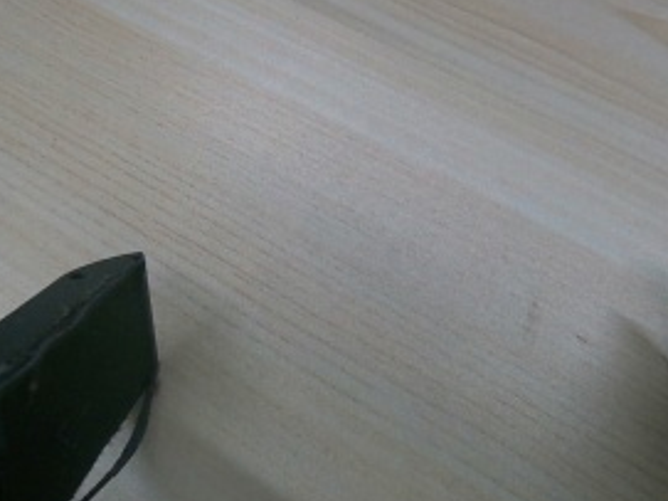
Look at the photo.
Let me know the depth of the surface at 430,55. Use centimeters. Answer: Looks like 12.9 centimeters.
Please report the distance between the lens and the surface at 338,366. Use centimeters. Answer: About 9.8 centimeters from the camera.
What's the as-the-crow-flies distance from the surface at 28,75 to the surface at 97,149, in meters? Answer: Looks like 0.032 meters.
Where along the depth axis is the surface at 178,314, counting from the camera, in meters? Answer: The surface at 178,314 sits about 0.105 meters away.
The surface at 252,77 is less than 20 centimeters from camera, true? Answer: yes
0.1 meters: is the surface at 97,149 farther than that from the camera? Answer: yes
